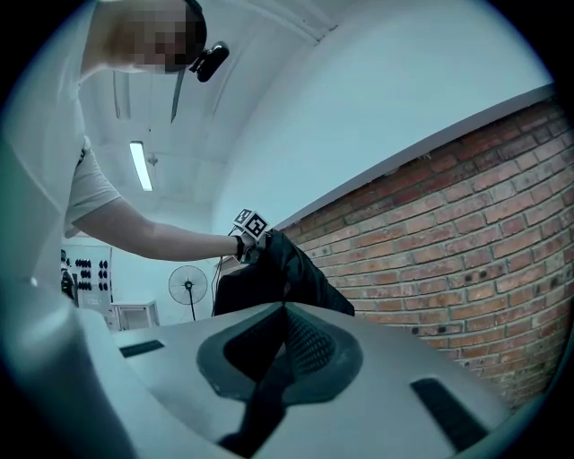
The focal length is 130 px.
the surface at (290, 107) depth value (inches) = 32
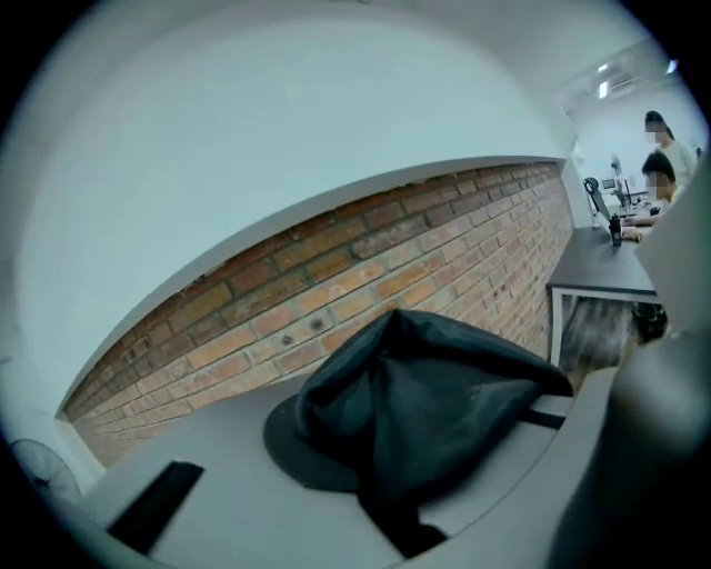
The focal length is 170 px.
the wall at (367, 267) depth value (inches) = 16
